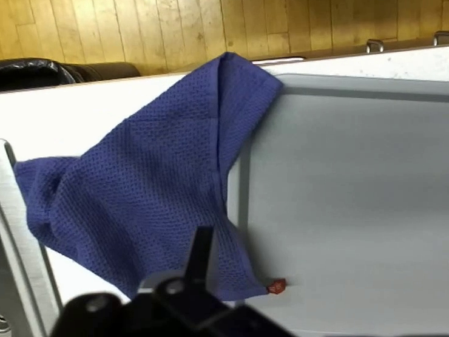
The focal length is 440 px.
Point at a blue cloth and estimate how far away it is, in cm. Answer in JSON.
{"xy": [119, 200], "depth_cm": 43.5}
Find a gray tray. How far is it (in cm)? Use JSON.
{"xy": [381, 159], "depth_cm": 43.1}
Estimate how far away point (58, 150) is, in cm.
45.2
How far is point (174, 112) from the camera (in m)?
0.421
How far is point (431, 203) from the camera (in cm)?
44.4
